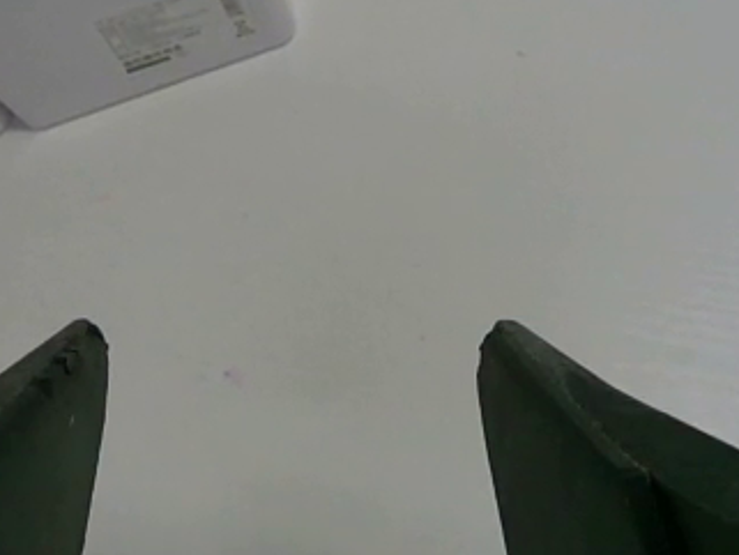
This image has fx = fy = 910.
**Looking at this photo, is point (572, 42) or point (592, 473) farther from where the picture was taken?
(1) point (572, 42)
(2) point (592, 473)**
(1)

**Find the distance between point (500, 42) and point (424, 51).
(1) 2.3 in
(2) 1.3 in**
(2)

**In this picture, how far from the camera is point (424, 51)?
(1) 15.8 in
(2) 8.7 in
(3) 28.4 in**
(1)

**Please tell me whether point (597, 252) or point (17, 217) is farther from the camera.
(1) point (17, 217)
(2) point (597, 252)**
(1)

